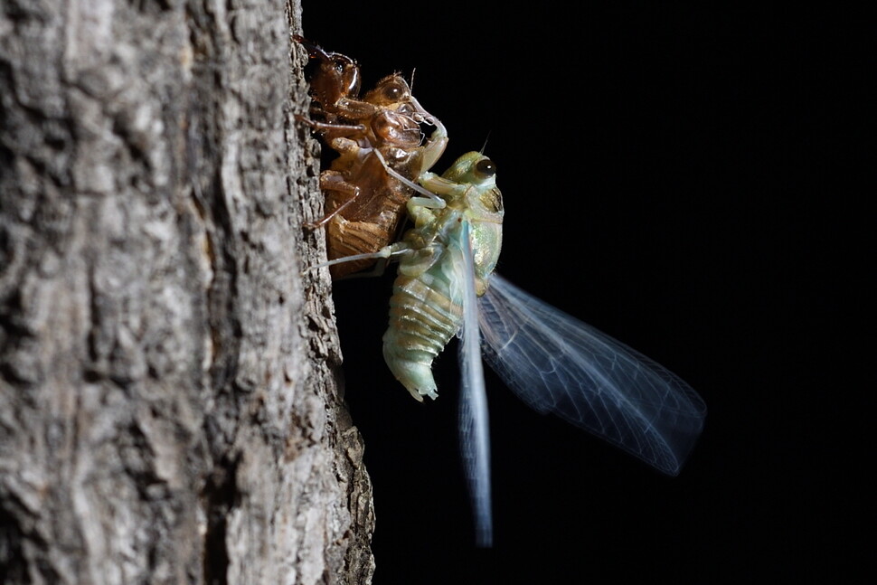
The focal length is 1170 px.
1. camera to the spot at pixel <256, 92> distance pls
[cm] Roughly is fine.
The spot at pixel <256, 92> sits about 11cm away.
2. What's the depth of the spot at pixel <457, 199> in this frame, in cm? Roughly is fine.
It's about 15cm away.
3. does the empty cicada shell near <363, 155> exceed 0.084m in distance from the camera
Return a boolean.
true
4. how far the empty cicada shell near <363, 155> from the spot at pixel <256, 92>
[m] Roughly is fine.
Somewhere around 0.03m.
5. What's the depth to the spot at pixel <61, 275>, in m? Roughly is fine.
0.10m, roughly.
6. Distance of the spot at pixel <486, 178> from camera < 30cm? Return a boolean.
true
